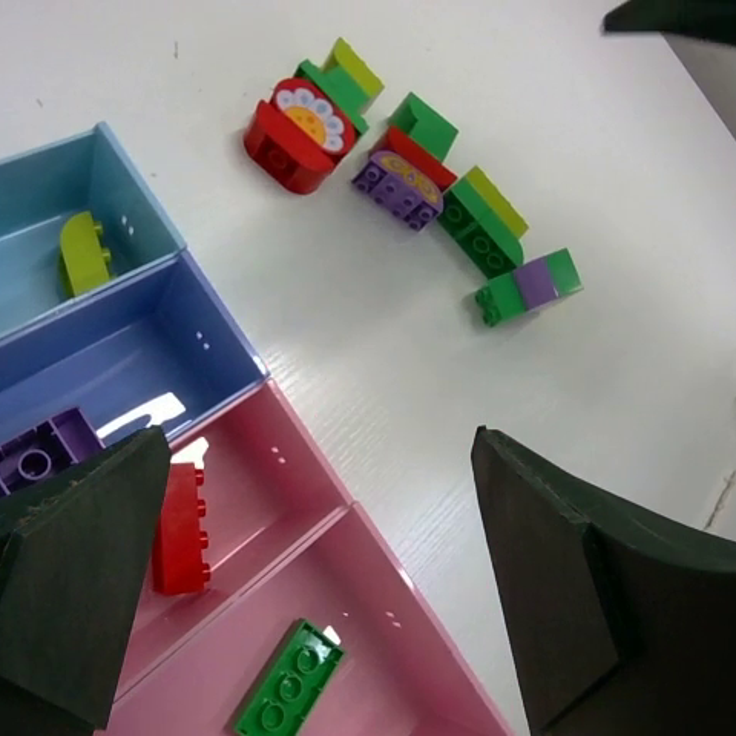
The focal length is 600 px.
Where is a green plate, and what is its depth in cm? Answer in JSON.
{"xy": [289, 680], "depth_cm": 32.4}
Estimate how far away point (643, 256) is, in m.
0.561
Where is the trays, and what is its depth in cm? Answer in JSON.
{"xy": [324, 568], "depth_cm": 35.0}
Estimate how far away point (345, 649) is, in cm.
34.7
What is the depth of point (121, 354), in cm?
33.6
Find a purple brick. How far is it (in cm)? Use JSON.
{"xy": [25, 457], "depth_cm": 26.9}
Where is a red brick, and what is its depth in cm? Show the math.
Location: (180, 529)
Opposite edges: (180, 463), (180, 594)
Apparent size = 594 - 463 = 131 px
Actual size ~ 6.3 cm
Distance from the camera = focal length * actual size / apparent size = 600 * 6.3 / 131 = 28.9 cm
